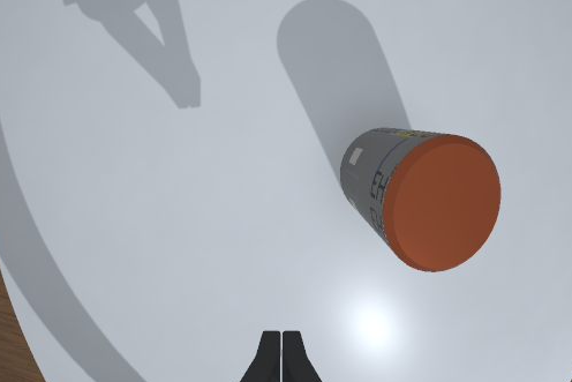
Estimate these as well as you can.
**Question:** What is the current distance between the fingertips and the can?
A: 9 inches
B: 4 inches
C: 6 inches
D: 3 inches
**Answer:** B

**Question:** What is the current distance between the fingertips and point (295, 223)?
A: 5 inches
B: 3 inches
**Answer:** A

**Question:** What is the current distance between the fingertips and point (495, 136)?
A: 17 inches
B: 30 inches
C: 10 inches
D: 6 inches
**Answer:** C

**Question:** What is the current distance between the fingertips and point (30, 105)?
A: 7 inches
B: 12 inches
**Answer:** B

